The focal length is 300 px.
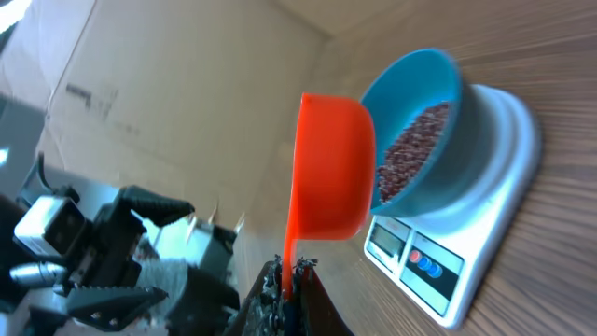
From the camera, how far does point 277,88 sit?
39.80 inches

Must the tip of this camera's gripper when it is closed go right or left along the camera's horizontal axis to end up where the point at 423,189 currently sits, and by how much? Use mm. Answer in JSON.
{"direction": "right", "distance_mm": 99}

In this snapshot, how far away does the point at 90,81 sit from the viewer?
0.864 m

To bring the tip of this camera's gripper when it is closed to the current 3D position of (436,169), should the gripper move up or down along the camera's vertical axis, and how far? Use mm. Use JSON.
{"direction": "up", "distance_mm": 33}

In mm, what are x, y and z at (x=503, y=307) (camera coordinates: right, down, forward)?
(162, 110, 234)

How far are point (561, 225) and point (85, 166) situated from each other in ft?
3.515

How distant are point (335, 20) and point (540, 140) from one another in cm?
72.1

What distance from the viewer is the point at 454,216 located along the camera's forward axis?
0.276 m

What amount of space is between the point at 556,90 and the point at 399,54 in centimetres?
31.4

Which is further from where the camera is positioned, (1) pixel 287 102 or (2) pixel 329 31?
(1) pixel 287 102

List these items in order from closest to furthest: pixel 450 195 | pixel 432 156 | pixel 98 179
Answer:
pixel 432 156
pixel 450 195
pixel 98 179

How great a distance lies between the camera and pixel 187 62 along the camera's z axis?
91.1 cm

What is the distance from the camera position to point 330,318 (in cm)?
6.0

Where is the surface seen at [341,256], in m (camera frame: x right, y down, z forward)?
(0.069, 0.135, 0.457)

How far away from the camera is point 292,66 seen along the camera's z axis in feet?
3.289

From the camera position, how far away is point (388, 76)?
0.334m

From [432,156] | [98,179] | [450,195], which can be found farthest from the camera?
[98,179]

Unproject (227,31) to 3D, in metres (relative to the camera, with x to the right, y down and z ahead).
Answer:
(-0.208, -0.408, 0.910)

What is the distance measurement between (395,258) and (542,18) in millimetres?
291

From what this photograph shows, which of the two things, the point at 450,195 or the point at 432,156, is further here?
the point at 450,195

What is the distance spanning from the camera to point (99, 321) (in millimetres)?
277

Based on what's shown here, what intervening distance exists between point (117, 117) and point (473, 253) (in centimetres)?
96.8

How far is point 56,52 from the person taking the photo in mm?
823

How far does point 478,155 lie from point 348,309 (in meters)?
0.262

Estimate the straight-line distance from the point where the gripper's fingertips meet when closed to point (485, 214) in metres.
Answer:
0.224

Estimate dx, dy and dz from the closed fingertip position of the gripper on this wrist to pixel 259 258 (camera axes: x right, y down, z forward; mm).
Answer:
(-93, 200, 685)

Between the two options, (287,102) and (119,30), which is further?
(287,102)
